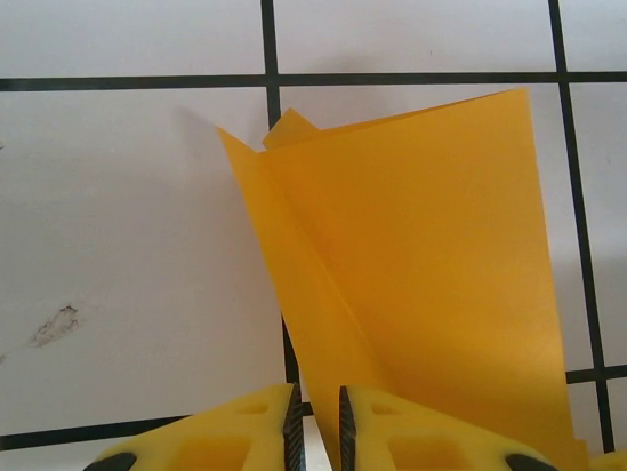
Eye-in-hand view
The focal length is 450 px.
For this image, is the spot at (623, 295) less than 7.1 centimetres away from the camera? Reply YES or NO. NO.
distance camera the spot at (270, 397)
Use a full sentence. Relative to the camera, the spot at (270, 397) sits at a depth of 8 centimetres.
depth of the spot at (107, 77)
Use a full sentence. From where the picture was taken, the spot at (107, 77) is about 13 centimetres away.
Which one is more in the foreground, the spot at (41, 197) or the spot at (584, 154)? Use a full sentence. Comparing the spot at (41, 197) with the spot at (584, 154), the nearer to the camera is the spot at (41, 197).
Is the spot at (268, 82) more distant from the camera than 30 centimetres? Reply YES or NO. NO.
